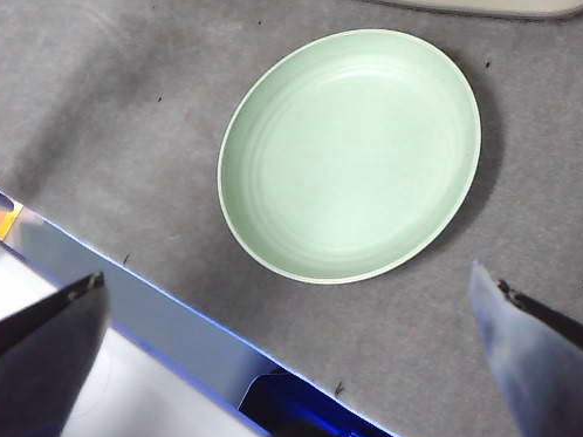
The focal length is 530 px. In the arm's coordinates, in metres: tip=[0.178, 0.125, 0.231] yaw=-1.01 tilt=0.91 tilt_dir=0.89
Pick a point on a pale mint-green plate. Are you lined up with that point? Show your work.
Pale mint-green plate: at (349, 159)
Spot straight below the gripper: (434, 386)
Error right in the picture ≈ -0.043 m
Error up in the picture ≈ 0.161 m
Picture right, in the arm's axes = (cos(yaw), sin(yaw)) = (cos(-1.01), sin(-1.01)) = (0.532, -0.847)
Picture up, in the arm's axes = (-sin(yaw), cos(yaw)) = (0.847, 0.532)
Move = error right · picture right + error up · picture up = -0.043 · (0.532, -0.847) + 0.161 · (0.847, 0.532) = (0.113, 0.122) m
New position = tip + move = (0.178, 0.125) + (0.113, 0.122) = (0.291, 0.247) m
Distance to move = √(0.113² + 0.122²) = 0.166 m
Lined up (within 0.02 m)? 0.166 ≥ 0.02, so no
